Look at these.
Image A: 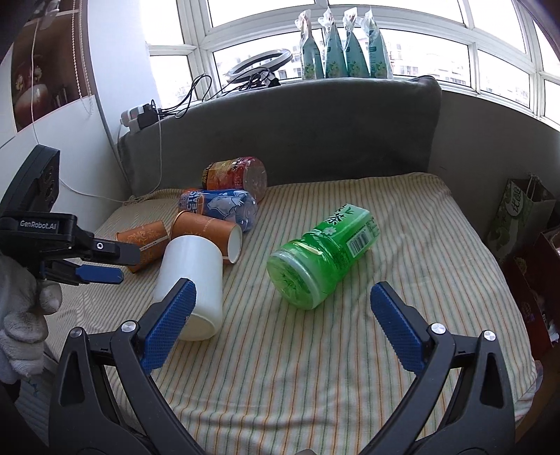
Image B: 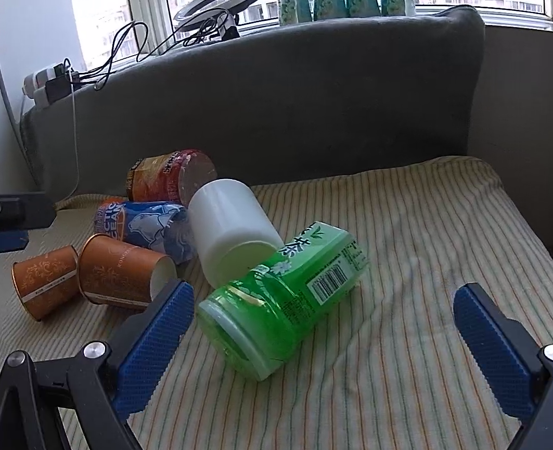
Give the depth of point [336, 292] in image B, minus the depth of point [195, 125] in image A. -0.198 metres
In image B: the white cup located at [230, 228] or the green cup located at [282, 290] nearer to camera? the green cup
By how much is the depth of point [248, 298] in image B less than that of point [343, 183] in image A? 0.176 metres
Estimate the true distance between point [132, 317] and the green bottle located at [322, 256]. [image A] approx. 0.252 metres
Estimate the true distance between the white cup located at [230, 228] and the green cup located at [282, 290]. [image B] approx. 0.069 metres
